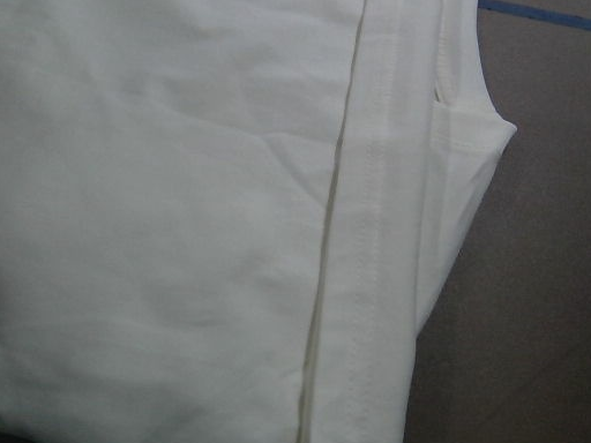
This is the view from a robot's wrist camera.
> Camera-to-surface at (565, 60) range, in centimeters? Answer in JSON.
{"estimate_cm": 29.8}
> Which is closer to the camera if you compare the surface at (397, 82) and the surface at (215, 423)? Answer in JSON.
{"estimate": "surface at (215, 423)"}
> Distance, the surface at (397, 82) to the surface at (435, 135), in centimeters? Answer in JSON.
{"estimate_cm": 3.6}
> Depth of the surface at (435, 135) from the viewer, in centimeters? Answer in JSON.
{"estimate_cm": 26.2}
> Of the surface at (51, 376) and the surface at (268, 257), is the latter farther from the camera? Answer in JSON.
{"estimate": true}
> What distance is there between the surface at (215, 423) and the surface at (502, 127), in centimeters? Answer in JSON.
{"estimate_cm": 19.5}
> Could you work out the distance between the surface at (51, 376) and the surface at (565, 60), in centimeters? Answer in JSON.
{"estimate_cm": 30.0}
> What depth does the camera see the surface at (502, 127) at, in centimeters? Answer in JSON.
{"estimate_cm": 26.8}
